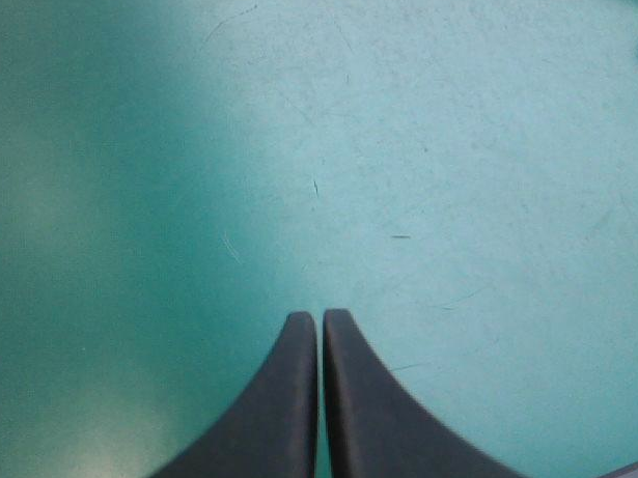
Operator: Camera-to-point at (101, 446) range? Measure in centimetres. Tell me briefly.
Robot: Looks like 23.4 cm.
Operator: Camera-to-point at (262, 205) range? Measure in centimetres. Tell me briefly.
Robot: Looks like 26.5 cm.
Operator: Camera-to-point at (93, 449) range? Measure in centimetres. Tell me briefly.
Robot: Looks like 23.3 cm.
